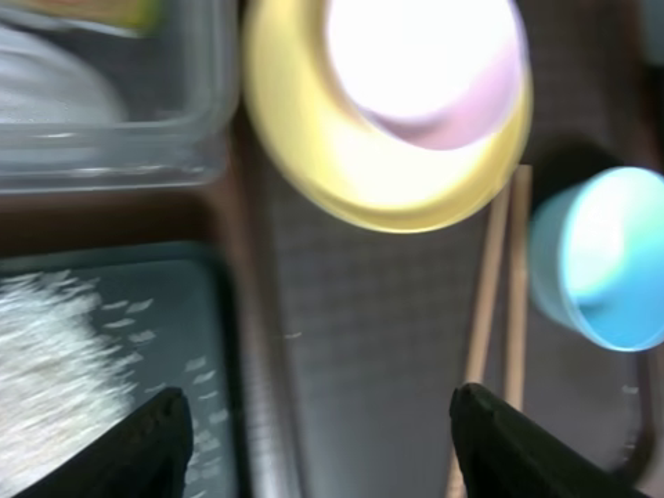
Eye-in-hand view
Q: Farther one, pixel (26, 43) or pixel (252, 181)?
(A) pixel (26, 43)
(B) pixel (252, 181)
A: B
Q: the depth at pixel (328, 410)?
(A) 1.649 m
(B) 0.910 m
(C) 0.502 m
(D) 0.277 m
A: D
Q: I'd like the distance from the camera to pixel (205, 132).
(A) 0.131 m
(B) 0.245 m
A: B
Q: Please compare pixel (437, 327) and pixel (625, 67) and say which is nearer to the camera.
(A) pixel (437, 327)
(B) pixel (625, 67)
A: A
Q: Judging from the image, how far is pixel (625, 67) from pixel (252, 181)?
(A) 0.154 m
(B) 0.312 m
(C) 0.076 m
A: B
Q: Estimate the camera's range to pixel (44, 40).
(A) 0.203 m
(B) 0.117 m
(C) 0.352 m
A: A
